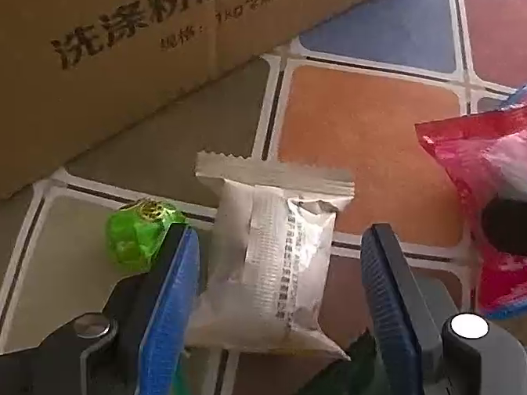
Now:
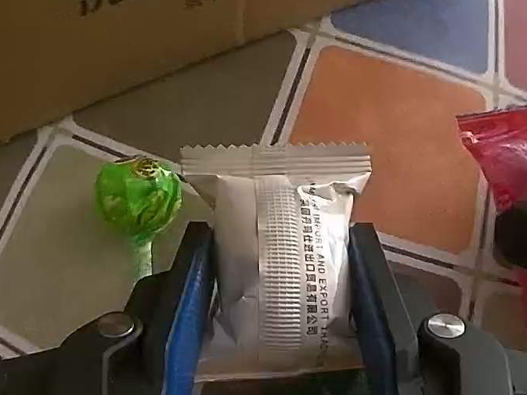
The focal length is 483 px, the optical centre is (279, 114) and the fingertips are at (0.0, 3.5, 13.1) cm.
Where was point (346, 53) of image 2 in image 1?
[318, 70]
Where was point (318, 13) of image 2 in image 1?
[287, 36]
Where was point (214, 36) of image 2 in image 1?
[191, 72]
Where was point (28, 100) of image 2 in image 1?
[22, 156]
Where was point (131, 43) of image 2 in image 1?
[113, 89]
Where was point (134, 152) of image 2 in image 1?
[134, 195]
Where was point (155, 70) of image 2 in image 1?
[139, 111]
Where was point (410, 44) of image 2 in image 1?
[378, 54]
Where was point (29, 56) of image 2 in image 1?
[18, 116]
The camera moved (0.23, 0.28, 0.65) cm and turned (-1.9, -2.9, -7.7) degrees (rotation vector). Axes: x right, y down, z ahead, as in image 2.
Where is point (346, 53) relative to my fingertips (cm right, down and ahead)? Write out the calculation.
Same point in image 1: (318, 70)
Lens distortion: small
With the camera's turn undone = (318, 70) rotated by (1.9, 2.9, 7.7) degrees = (350, 61)
Parallax in y = 61 - 53 = 8 px, too small to triangulate
Depth by eye ≈ 18.4 cm
Right of the camera = (x - centre x) × depth / focal length = (346 - 279) × 18.4 / 483 = 2.6 cm
Down from the camera = (y - centre y) × depth / focal length = (53 - 114) × 18.4 / 483 = -2.3 cm
Offset = (right, down, depth) - fingertips = (2.6, -2.3, 18.4) - (0.0, 3.5, 13.1) = (2.6, -5.8, 5.3) cm
Between the fingers? no
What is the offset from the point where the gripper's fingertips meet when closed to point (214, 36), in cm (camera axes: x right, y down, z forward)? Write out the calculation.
Same point in image 1: (191, 72)
Lens distortion: too large to triangulate
Depth by eye ≈ 16.4 cm
Right of the camera = (x - centre x) × depth / focal length = (214 - 279) × 16.4 / 483 = -2.2 cm
Down from the camera = (y - centre y) × depth / focal length = (36 - 114) × 16.4 / 483 = -2.6 cm
Offset = (right, down, depth) - fingertips = (-2.2, -2.6, 16.4) - (0.0, 3.5, 13.1) = (-2.2, -6.1, 3.3) cm
Between the fingers? no
